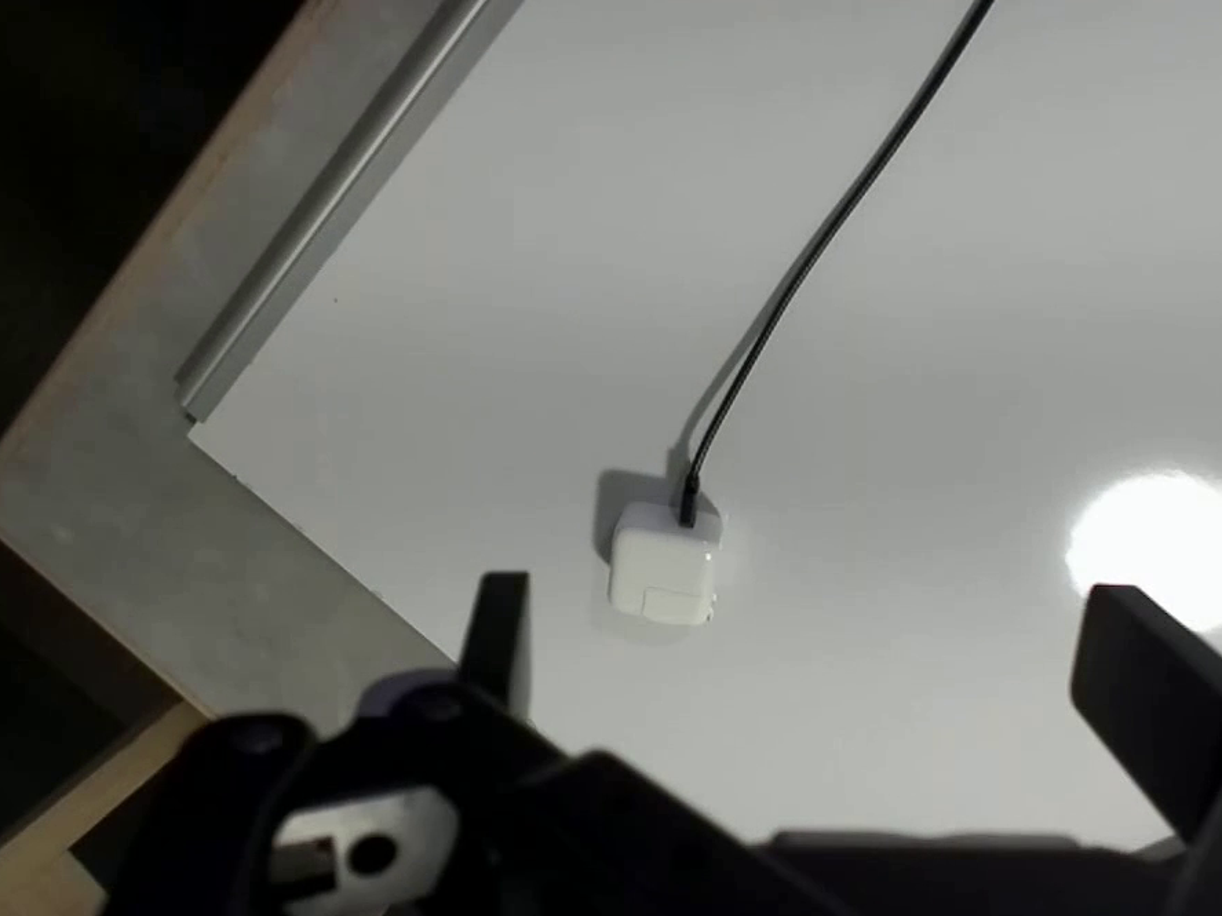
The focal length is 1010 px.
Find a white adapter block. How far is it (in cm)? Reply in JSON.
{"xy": [663, 553], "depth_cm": 42.2}
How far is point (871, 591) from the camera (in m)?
0.447
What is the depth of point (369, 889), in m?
0.114
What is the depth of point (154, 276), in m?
0.445
